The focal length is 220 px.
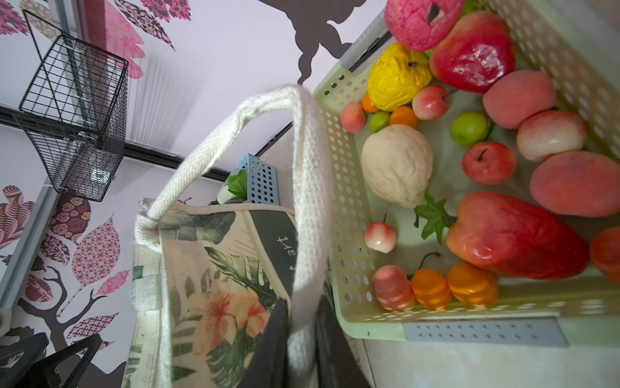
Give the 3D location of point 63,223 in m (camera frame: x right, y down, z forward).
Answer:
(-0.600, 0.094, 0.546)

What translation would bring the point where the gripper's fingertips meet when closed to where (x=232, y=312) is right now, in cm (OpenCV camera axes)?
(-5.1, 4.0, 7.0)

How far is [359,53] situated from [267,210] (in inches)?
8.83

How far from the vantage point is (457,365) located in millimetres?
190

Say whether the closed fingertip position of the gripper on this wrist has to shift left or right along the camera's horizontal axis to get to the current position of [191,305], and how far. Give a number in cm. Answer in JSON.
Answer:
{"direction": "left", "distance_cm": 7.4}

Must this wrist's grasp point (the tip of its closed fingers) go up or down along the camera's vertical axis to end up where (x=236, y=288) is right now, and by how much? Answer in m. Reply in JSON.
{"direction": "down", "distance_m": 0.031}

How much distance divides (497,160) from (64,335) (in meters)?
0.844

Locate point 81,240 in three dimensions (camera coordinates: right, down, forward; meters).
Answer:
(-0.564, 0.135, 0.558)

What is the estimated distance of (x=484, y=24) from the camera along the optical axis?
18.9 cm

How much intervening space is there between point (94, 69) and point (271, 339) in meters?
0.586

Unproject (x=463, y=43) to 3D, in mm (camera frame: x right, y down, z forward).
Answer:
(148, -120, 198)

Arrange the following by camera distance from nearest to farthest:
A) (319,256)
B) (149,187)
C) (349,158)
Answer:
1. (319,256)
2. (349,158)
3. (149,187)

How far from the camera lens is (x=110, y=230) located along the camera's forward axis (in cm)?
59.8

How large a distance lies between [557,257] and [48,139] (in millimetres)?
938

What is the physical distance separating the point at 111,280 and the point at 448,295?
2.457ft

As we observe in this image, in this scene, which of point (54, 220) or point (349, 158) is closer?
point (349, 158)

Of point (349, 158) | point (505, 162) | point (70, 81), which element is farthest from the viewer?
point (70, 81)

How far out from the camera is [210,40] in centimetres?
40.4

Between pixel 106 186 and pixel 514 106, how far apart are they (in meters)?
0.785

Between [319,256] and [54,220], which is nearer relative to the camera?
[319,256]

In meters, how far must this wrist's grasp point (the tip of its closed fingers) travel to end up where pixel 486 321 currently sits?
0.111

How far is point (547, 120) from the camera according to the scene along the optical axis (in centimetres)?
15.4

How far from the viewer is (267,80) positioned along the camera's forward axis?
478mm

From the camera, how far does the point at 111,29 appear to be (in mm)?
384

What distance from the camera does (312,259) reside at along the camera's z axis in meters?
0.085

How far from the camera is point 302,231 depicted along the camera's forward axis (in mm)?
88

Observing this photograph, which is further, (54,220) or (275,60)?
(54,220)
